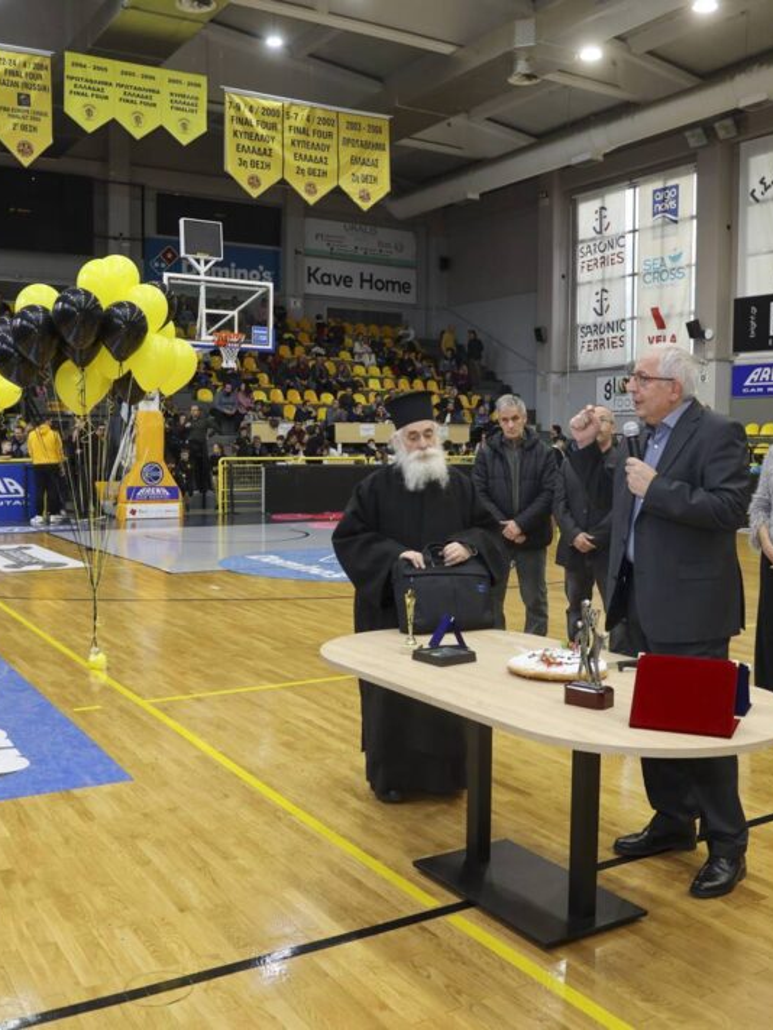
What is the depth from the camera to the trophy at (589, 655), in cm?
273.1
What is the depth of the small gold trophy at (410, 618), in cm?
339.8
